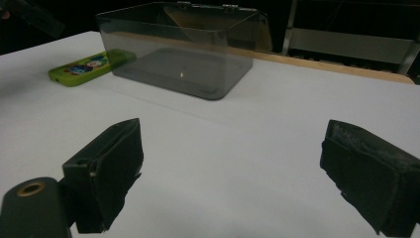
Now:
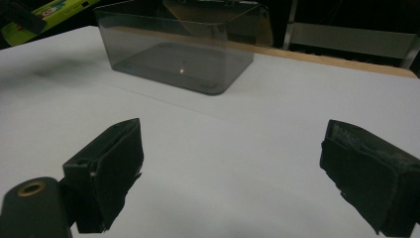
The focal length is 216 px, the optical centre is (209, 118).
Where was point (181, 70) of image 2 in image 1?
[181, 76]
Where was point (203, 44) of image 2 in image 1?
[203, 49]
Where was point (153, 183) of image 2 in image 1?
[153, 188]
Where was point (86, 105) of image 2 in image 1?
[87, 110]
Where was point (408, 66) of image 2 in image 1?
[405, 72]
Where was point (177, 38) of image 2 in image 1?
[178, 44]
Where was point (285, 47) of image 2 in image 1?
[284, 52]
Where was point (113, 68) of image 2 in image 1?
[114, 73]
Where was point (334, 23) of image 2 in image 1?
[332, 29]
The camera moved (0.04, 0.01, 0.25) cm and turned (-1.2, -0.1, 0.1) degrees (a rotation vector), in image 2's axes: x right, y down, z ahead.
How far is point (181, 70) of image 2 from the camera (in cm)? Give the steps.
Match in image 1: (181, 76)
Lens distortion: small
Without the rotation = (181, 76) rotated by (1.2, 0.1, -0.1) degrees = (181, 71)
Shift in y = 71 - 70 = 1 px, too small to triangulate
Estimated depth ~ 30.7 cm
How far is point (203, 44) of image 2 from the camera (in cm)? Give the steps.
Match in image 1: (203, 49)
Lens distortion: small
Without the rotation = (203, 49) rotated by (1.2, 0.1, -0.1) degrees = (203, 44)
Shift in x = 203 - 203 = 0 px, too small to triangulate
Estimated depth ~ 26.6 cm
